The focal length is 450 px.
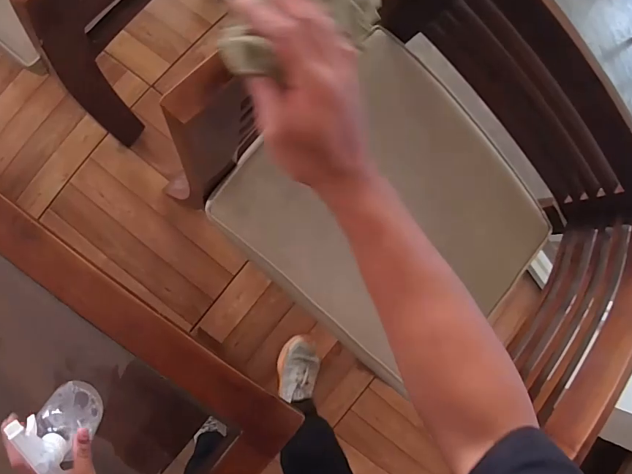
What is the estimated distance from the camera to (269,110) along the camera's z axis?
299mm

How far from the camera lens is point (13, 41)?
0.56m

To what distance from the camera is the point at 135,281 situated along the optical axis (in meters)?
1.05

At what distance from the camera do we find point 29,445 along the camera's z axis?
0.34 m

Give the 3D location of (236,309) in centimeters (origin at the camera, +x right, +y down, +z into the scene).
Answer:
(-20.3, 18.6, 114.6)

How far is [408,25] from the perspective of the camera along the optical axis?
2.428 ft

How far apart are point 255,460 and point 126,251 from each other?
0.66m

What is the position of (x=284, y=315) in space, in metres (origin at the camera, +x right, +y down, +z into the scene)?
(-0.080, 0.200, 1.153)

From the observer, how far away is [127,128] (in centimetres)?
101.4

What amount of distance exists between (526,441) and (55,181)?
1.13m

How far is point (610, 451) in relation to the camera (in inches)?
49.83

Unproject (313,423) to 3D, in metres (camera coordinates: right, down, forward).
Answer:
(0.001, 0.432, 0.993)

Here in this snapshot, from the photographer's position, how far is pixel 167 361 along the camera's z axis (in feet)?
1.82

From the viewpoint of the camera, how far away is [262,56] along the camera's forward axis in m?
0.28

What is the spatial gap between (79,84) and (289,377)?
2.698ft
